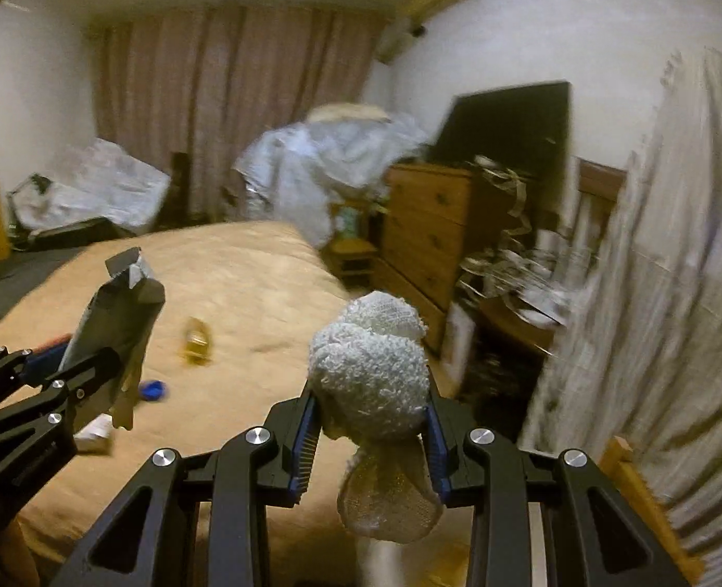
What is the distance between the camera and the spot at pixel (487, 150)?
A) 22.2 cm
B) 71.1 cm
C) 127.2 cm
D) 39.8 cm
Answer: C)
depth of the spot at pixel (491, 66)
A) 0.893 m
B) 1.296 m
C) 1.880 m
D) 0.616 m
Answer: B)
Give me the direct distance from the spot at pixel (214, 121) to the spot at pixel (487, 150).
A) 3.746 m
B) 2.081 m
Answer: B)
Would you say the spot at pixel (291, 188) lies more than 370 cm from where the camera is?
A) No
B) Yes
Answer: A)
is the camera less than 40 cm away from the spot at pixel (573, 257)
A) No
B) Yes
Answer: A)
